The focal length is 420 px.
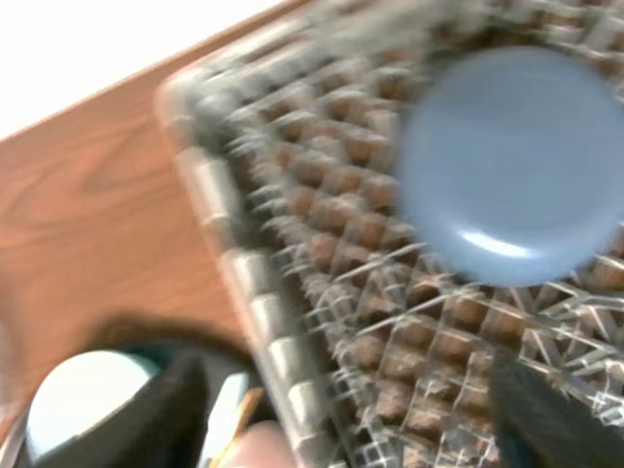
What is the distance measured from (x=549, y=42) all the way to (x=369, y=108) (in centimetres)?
18.9

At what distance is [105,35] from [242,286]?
301 millimetres

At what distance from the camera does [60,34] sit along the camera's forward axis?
42.4cm

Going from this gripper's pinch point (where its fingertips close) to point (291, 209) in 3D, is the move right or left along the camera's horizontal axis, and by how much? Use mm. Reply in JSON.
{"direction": "left", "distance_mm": 28}

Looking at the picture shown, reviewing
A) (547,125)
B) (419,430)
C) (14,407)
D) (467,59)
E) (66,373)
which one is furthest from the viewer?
(14,407)

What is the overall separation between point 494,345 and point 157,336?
343mm

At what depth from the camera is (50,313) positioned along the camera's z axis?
495 mm

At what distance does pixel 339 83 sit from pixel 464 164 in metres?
0.187

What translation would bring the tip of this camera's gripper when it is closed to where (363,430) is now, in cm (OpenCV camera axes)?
(4.1, 15.3, 30.4)

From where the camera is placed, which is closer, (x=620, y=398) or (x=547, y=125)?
(x=547, y=125)

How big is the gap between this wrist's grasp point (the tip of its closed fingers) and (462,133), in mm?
259

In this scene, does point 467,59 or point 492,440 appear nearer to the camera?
point 467,59

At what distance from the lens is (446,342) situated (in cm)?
39.2

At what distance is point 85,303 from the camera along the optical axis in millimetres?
486

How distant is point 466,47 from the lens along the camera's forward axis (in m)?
0.409

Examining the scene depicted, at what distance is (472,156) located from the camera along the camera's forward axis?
11.84 inches

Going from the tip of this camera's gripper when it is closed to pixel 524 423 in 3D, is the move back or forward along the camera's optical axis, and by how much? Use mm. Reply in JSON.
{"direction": "back", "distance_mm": 19}

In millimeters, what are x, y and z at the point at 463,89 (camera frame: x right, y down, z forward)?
(116, -111, 313)

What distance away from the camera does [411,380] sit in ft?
1.307

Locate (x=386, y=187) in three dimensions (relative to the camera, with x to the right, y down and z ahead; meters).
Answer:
(0.075, -0.046, 0.414)

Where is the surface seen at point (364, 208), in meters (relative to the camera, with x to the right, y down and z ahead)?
(0.053, -0.025, 0.418)

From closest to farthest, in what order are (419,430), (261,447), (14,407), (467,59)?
1. (467,59)
2. (261,447)
3. (419,430)
4. (14,407)

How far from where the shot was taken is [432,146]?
1.028 feet

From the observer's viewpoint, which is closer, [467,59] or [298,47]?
[467,59]

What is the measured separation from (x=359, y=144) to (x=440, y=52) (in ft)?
0.405

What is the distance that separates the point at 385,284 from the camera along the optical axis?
40.3 centimetres

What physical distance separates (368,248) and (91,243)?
31.1 cm
